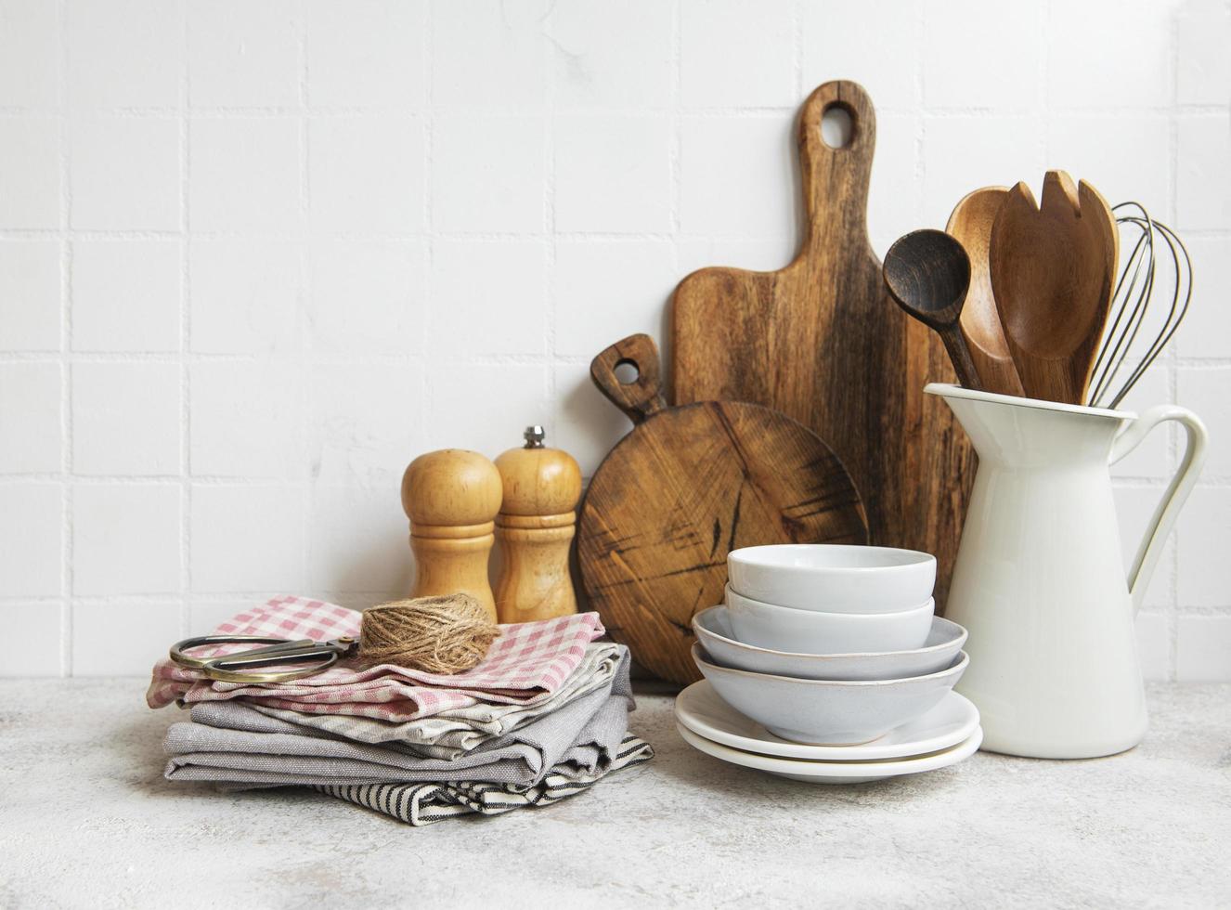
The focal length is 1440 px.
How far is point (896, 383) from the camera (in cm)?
119.1
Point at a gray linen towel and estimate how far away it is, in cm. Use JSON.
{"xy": [363, 762], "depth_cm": 91.3}
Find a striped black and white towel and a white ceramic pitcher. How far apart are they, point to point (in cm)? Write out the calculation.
Striped black and white towel: at (485, 795), depth: about 90.3 cm
White ceramic pitcher: at (1056, 571), depth: about 100.5 cm
Offset in the image plane: about 41.0 cm
Depth offset = 100.5 - 90.3 = 10.2 cm
Total distance = sqrt(offset in the image plane^2 + depth offset^2) = sqrt(41.0^2 + 10.2^2) = 42.2 cm
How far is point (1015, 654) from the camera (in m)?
1.007
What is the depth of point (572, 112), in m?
1.204
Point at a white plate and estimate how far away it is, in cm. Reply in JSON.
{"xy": [765, 741], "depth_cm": 93.1}
